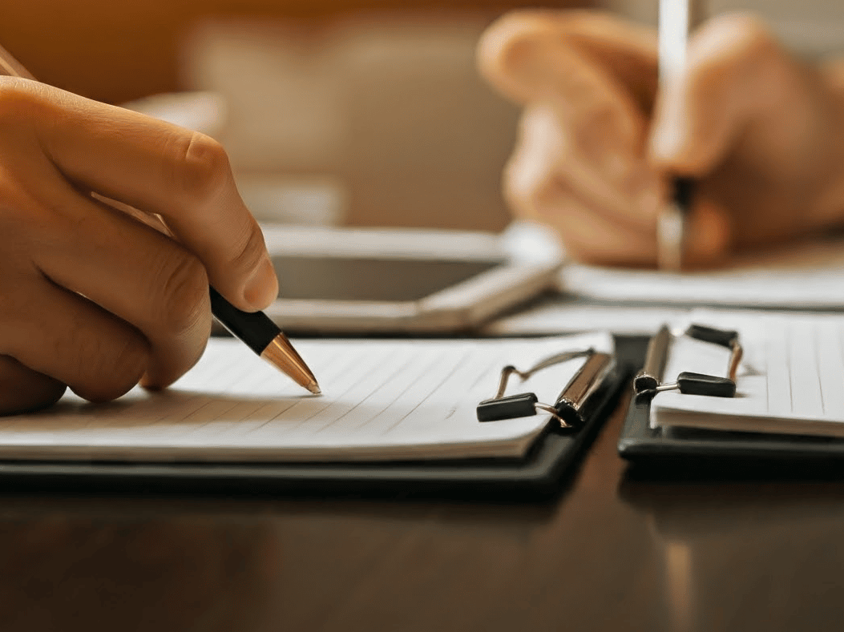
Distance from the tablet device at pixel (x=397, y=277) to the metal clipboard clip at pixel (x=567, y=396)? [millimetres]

about 205 mm

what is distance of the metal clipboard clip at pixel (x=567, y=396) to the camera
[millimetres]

about 551 mm

